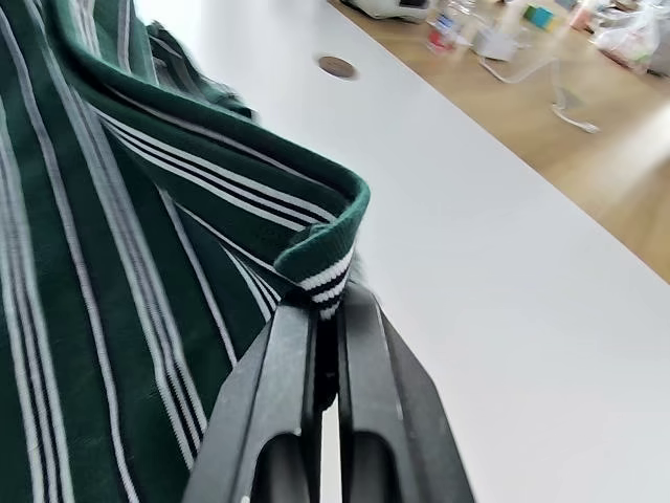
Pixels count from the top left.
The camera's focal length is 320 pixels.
**Question:** Check whether the distance from the camera to pixel x=181, y=294 is below 6.8 cm. Yes or no?
**Answer:** no

**Question:** Please estimate how far pixel x=602, y=223 lies from pixel x=179, y=308. Use centimetres. Roughly is fine. Use a full sentence.
**Answer:** The 3D distance between pixel x=602, y=223 and pixel x=179, y=308 comes to 44 cm.

**Question:** In the actual world, pixel x=317, y=209 is how far from pixel x=20, y=460 (centimetres)? Roughly is fine. Use a full sentence.
**Answer:** A straight line from pixel x=317, y=209 to pixel x=20, y=460 would be 15 cm long.

**Question:** Pixel x=83, y=449 is further than pixel x=317, y=209 by how much (centimetres)? Roughly is fine. Use a full sentence.
**Answer:** Taking pixel x=317, y=209 as the reference, pixel x=83, y=449 is farther away by 4 cm.

**Question:** How far does pixel x=179, y=308 lie from the point of view of this shot (centimetres)? Roughly is fine. Use a full sentence.
**Answer:** The z-distance from the camera to pixel x=179, y=308 is 15 cm.

**Question:** When you look at this picture and think about how far things are from the camera, which would you say is nearer, pixel x=602, y=223 or pixel x=20, y=460? Use a full sentence.
**Answer:** Weighing pixel x=602, y=223 against pixel x=20, y=460 for camera distance, the nearer is pixel x=20, y=460.

**Question:** need distance pixel x=181, y=294 to pixel x=83, y=449
Use centimetres. Roughly is fine. Use a full sentence.
**Answer:** The segment joining pixel x=181, y=294 and pixel x=83, y=449 has a length of 7 cm.

**Question:** Depth of pixel x=39, y=471 from the viewer (centimetres)? Roughly is fine. Use a full sentence.
**Answer:** The picture puts pixel x=39, y=471 at a depth of 12 cm.

